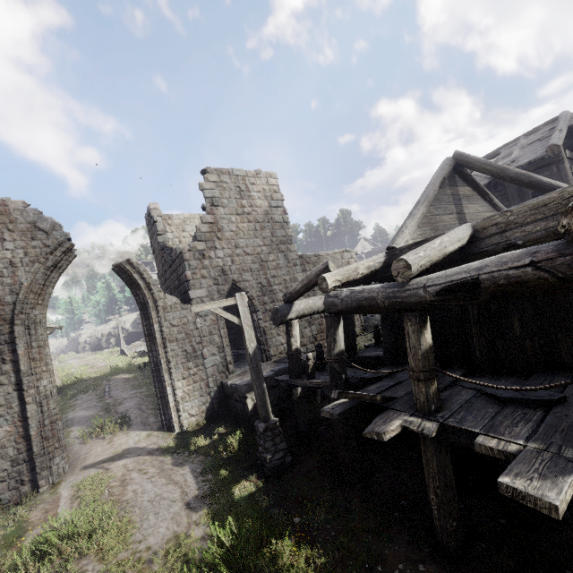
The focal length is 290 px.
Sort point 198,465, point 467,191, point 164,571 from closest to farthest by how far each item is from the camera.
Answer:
point 164,571 → point 198,465 → point 467,191

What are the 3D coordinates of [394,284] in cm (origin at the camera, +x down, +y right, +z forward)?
(-4, 193, 513)

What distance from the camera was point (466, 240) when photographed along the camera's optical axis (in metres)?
5.70

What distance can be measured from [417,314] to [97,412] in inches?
638

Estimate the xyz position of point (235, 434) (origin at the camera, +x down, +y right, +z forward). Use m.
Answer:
(4.74, -1.62, 9.17)

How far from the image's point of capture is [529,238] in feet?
16.4

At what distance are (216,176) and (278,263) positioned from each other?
5189mm

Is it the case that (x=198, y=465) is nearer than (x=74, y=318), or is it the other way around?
(x=198, y=465)

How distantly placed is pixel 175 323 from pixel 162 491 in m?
5.84

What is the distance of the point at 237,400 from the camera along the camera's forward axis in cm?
1070

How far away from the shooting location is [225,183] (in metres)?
14.1

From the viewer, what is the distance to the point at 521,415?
4.04m

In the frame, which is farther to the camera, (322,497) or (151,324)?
(151,324)

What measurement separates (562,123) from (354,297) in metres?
19.2

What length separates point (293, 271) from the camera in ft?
49.9

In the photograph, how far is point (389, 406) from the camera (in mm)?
5305

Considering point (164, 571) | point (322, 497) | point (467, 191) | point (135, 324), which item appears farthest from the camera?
point (135, 324)

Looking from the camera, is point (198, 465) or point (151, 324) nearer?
point (198, 465)

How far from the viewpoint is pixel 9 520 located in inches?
288

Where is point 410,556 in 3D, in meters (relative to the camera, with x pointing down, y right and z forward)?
(4.47, 2.05, 4.75)

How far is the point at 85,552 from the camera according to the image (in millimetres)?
5680

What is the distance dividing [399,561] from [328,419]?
5.08 m

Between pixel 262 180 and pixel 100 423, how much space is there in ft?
44.2
